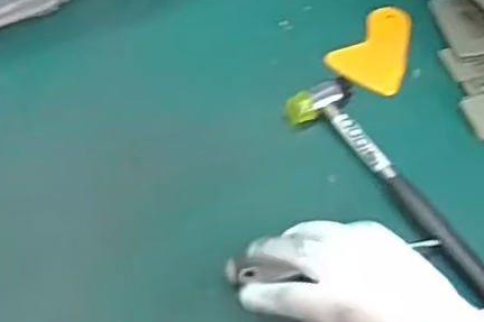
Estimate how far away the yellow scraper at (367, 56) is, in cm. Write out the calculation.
Edges: (394, 6), (356, 85)
Physical span ≈ 8.5 cm
Span in the image = √((394 − 356)² + (85 − 6)²) = 88 px
Focal length ≈ 750 px
Depth = focal length × physical span ÷ span in the image = 750 × 8.5 ÷ 88 = 72.4 cm
